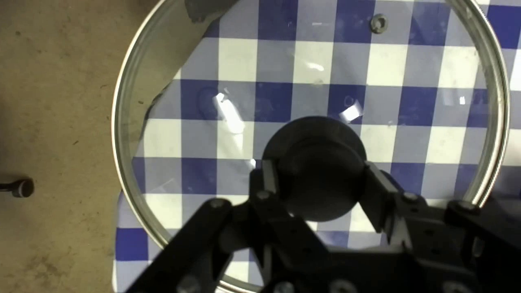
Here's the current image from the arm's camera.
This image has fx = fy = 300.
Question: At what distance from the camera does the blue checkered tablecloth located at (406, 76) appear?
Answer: 0.330 m

